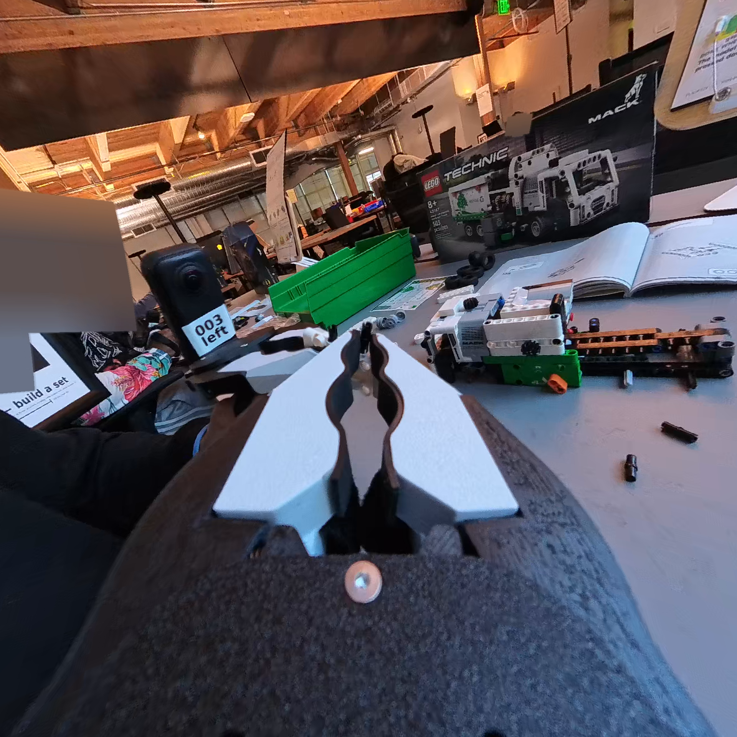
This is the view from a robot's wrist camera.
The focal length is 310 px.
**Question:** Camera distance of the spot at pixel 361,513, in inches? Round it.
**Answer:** 8

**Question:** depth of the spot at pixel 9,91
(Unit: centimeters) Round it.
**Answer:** 259

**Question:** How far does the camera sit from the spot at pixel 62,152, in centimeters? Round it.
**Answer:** 456

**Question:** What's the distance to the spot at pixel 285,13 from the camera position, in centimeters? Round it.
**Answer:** 361

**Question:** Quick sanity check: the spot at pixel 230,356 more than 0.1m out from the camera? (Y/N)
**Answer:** Y

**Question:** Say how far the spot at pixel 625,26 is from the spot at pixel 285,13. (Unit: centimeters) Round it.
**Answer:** 456

